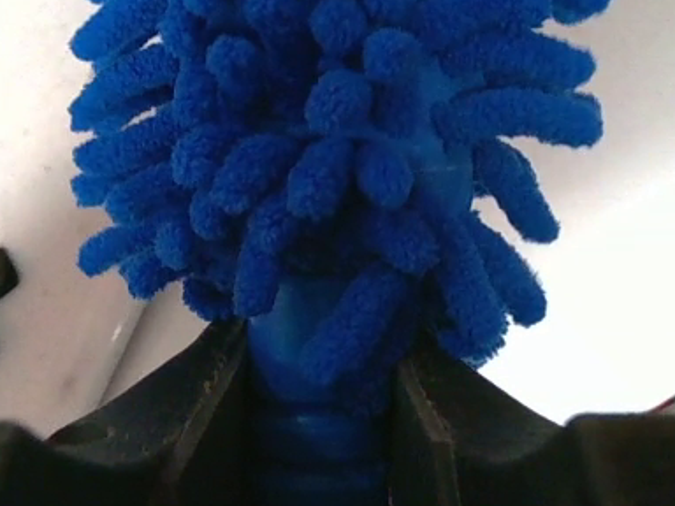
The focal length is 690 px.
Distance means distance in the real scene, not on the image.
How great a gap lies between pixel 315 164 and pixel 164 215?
1.19 inches

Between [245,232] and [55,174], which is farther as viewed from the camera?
[55,174]

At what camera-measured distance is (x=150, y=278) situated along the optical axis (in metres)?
0.12

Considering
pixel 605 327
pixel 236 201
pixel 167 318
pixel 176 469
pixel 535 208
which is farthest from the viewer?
pixel 167 318

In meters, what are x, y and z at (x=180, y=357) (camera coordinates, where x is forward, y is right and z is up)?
(0.107, -0.024, -0.016)

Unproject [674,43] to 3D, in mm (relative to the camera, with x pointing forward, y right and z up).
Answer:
(254, 125, 78)

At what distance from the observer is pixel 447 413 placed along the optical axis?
85 millimetres

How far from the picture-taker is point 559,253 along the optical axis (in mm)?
270

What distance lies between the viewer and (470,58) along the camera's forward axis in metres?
0.10

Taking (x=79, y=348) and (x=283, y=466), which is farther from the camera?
(x=79, y=348)

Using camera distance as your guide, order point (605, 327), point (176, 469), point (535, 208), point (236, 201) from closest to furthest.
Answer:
point (176, 469)
point (236, 201)
point (535, 208)
point (605, 327)

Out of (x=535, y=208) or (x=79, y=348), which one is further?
(x=79, y=348)

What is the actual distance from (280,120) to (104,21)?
1.37 inches

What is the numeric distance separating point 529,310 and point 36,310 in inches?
11.06

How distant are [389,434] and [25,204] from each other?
277mm

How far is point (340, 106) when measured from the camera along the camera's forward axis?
0.323 ft

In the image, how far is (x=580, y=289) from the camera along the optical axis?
0.27 meters

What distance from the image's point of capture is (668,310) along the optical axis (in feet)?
0.85

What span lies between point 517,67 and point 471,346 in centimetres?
4.4

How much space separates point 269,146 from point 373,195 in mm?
17

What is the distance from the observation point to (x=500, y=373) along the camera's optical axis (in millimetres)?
279

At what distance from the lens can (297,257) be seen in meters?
0.11

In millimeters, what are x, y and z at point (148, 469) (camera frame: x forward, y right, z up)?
(55, -15, -17)
